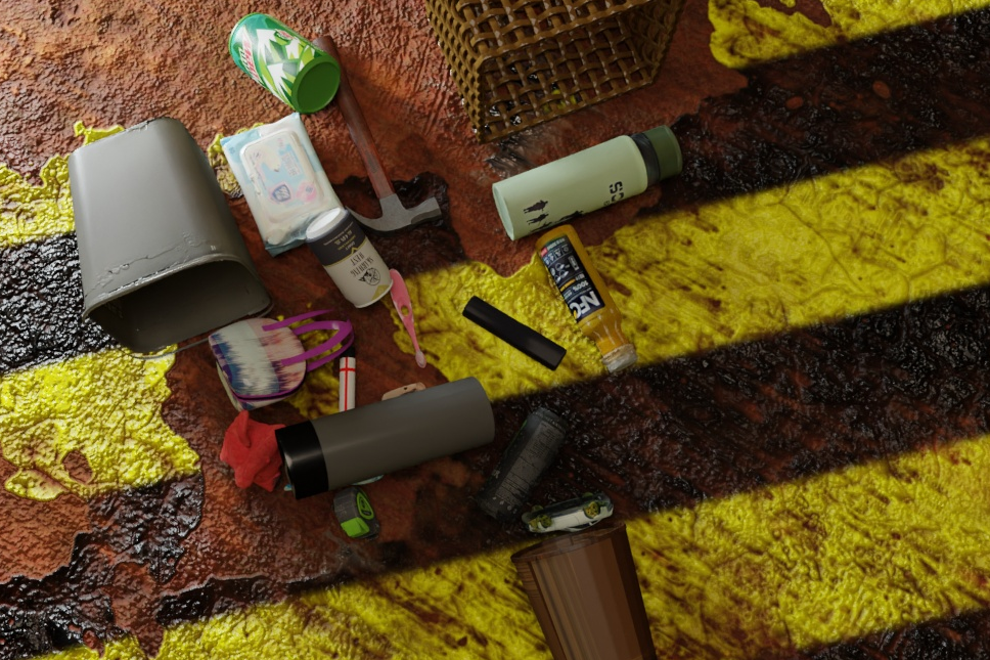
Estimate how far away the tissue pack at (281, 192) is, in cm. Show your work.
Opposite edges: (253, 127), (303, 243)
Physical size parallel to the image plane: about 16.2 cm
Apparent size = sqrt((303 - 253)^2 + (243 - 127)^2) = 126 px
Focal length: about 940 px
Depth = focal length * physical size / apparent size = 940 * 16.2 / 126 = 120.9 cm
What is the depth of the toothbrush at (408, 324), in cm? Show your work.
Opposite edges: (391, 269), (424, 367)
Physical size parallel to the image plane: about 13.0 cm
Apparent size = sqrt((424 - 391)^2 + (367 - 269)^2) = 103 px
Depth = focal length * physical size / apparent size = 940 * 13.0 / 103 = 118.6 cm
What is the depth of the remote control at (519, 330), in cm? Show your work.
Opposite edges: (467, 303), (561, 362)
Physical size parallel to the image plane: about 13.8 cm
Apparent size = sqrt((561 - 467)^2 + (362 - 303)^2) = 111 px
Depth = focal length * physical size / apparent size = 940 * 13.8 / 111 = 116.9 cm
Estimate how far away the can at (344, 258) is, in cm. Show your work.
Opposite edges: (319, 214), (380, 300)
Physical size parallel to the image plane: about 12.9 cm
Apparent size = sqrt((380 - 319)^2 + (300 - 214)^2) = 105 px
Depth = focal length * physical size / apparent size = 940 * 12.9 / 105 = 115.5 cm
